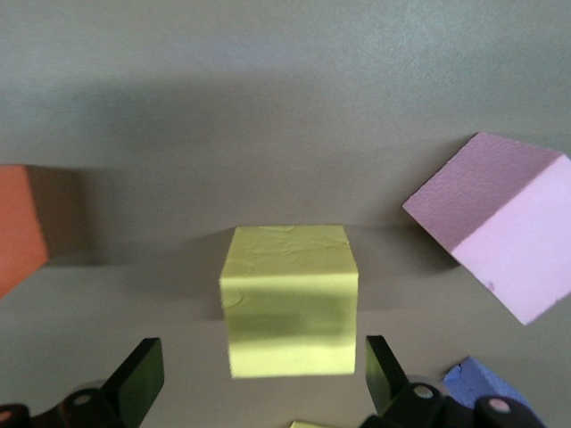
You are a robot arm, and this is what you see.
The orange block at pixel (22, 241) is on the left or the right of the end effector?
Left
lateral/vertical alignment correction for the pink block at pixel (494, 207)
Right: 99mm; up: 65mm
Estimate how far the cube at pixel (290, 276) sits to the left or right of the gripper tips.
Right: 12mm
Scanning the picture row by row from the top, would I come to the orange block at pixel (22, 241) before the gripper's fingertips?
Yes
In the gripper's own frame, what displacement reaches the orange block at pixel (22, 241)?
Left: 142mm; up: 41mm; forward: 40mm
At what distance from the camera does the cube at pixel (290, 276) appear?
155mm
